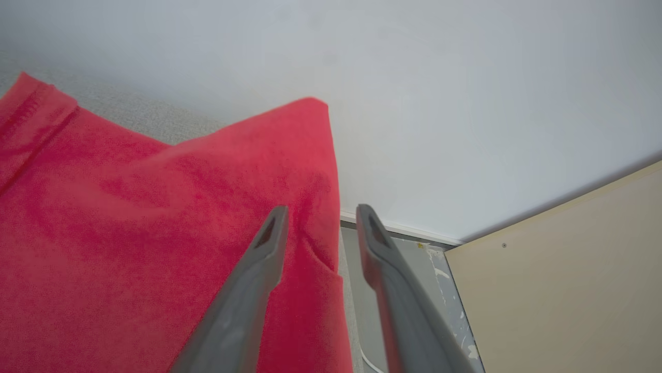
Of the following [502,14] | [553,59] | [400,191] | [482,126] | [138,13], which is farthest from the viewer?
[400,191]

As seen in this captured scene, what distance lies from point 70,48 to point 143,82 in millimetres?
78

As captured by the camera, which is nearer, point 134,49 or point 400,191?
point 134,49

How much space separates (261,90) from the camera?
344 mm

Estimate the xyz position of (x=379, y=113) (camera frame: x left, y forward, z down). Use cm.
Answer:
(-7.2, 39.6, -14.4)

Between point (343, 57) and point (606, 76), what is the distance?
427 mm

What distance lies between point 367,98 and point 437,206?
1.210 ft

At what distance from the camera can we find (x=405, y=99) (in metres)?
0.382

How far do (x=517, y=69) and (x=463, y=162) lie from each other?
0.618 ft

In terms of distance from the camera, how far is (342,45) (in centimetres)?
31.0

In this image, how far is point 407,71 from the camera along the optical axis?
347mm

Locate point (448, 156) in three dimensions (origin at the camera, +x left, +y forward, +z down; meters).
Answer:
(-0.223, 0.493, -0.096)

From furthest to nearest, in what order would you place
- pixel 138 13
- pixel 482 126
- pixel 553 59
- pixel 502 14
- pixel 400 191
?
pixel 400 191, pixel 482 126, pixel 553 59, pixel 502 14, pixel 138 13

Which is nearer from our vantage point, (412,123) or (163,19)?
(163,19)

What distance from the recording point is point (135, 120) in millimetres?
205

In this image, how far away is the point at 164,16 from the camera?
261 millimetres

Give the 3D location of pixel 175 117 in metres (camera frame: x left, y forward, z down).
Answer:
(0.147, 0.230, -0.081)

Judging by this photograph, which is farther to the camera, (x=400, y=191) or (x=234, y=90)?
(x=400, y=191)

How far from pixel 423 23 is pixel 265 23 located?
0.613ft

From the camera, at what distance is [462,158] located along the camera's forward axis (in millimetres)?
500

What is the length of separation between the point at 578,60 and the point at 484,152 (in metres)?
0.190

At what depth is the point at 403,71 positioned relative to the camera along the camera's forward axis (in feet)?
1.134

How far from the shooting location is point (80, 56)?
0.276 meters
